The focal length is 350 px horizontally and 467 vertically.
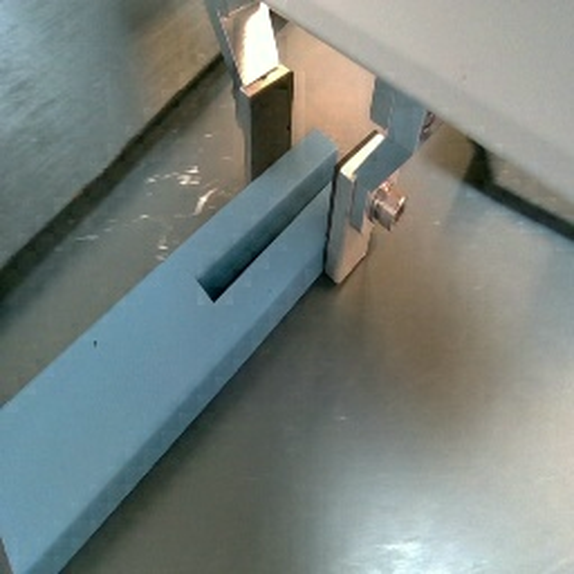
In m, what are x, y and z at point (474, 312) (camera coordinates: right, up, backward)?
(0.074, -0.007, -0.133)

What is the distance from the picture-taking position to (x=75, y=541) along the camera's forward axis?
0.100 meters

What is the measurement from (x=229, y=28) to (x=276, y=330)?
0.082 meters

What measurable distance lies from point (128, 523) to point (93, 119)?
0.127m

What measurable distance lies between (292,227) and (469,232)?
0.077 metres

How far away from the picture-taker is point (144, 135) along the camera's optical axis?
17.7 cm

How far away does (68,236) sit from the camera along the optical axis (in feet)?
0.506

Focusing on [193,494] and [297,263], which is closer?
[193,494]

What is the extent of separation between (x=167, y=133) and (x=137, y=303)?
8.9cm

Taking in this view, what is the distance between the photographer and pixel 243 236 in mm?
137

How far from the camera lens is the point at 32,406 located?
107 mm

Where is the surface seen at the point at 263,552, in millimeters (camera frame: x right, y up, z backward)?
(-5, -57, -101)

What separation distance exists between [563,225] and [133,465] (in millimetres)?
177

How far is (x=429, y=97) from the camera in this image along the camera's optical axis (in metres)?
0.066

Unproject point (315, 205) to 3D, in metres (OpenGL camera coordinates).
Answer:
(0.014, 0.026, -0.145)

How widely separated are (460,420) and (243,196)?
10.1 centimetres

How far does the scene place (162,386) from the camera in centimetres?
11.2

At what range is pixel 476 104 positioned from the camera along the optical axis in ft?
0.198

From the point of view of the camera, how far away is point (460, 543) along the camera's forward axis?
10.1cm

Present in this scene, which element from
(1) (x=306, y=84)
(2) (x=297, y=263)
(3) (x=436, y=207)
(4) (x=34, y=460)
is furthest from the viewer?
(1) (x=306, y=84)

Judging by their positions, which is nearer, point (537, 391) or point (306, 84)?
point (537, 391)

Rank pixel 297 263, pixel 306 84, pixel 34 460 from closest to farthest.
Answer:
1. pixel 34 460
2. pixel 297 263
3. pixel 306 84

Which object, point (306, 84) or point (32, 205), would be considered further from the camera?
point (306, 84)
